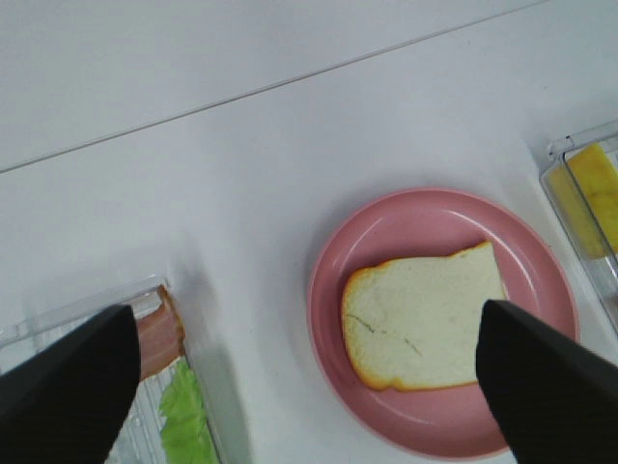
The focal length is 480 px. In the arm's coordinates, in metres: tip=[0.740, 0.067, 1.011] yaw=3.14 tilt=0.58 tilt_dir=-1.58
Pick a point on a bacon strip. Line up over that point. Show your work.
Bacon strip: pixel (159, 329)
Spot straight below the gripper: (296, 322)
Offset right in the image ≈ -0.109 m
Offset up in the image ≈ -0.005 m
Image right, in the arm's axes = (cos(yaw), sin(yaw)) = (cos(3.14), sin(3.14)) = (-1.000, 0.002)
Image up, in the arm's axes = (-sin(yaw), cos(yaw)) = (-0.002, -1.000)
Move = offset right × image right + offset up × image up = -0.109 × (-1.000, 0.002) + (-0.005) × (-0.002, -1.000) = (0.109, 0.005) m
Goal = tip + move = (0.740, 0.067) + (0.109, 0.005) = (0.849, 0.072) m
Distance to move = √(0.109² + 0.005²) = 0.109 m
Lined up before the move (within 0.02 m)? 0.109 ≥ 0.02, so no
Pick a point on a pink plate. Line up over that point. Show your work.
Pink plate: pixel (447, 422)
Spot straight below the gripper: (296, 322)
Offset right in the image ≈ 0.117 m
Offset up in the image ≈ -0.073 m
Image right, in the arm's axes = (cos(yaw), sin(yaw)) = (cos(3.14), sin(3.14)) = (-1.000, 0.002)
Image up, in the arm's axes = (-sin(yaw), cos(yaw)) = (-0.002, -1.000)
Move = offset right × image right + offset up × image up = 0.117 × (-1.000, 0.002) + (-0.073) × (-0.002, -1.000) = (-0.117, 0.073) m
Goal = tip + move = (0.740, 0.067) + (-0.117, 0.073) = (0.623, 0.140) m
Distance to move = √((-0.117)² + 0.073²) = 0.138 m
Lined up before the move (within 0.02 m)? 0.138 ≥ 0.02, so no
